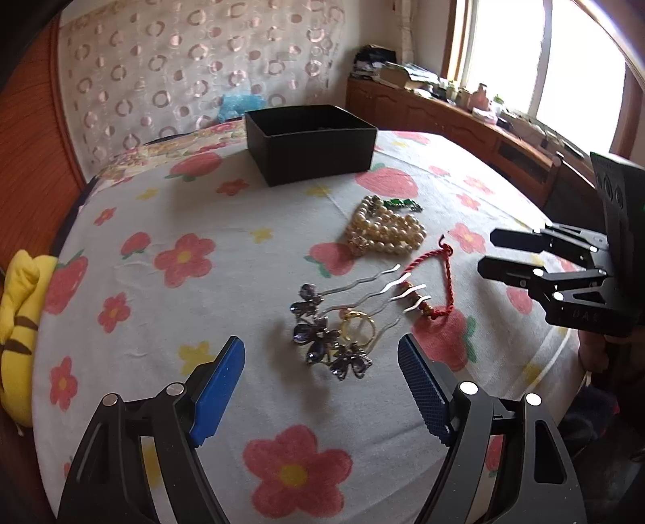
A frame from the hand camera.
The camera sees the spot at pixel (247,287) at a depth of 16.6 centimetres.
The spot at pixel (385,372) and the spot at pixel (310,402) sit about 4.7 centimetres from each other.
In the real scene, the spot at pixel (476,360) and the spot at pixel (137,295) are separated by 25.2 centimetres, point to point.
